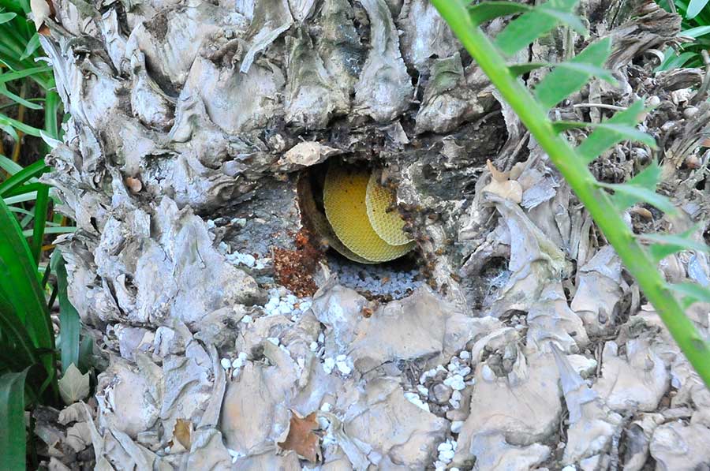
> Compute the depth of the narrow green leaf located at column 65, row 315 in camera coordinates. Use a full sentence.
The distance from the camera to the narrow green leaf located at column 65, row 315 is 119.7 centimeters.
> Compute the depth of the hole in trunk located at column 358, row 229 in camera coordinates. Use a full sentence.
The distance from the camera to the hole in trunk located at column 358, row 229 is 111.5 centimeters.
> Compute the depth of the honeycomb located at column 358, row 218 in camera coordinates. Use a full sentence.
The distance from the camera to the honeycomb located at column 358, row 218 is 111.2 centimeters.
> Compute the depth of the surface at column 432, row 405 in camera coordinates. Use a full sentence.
The distance from the camera to the surface at column 432, row 405 is 90.5 centimeters.
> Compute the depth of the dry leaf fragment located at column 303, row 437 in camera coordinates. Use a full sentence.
The distance from the camera to the dry leaf fragment located at column 303, row 437 is 89.7 centimeters.
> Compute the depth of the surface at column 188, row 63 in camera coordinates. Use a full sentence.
The distance from the camera to the surface at column 188, row 63 is 100.1 centimeters.
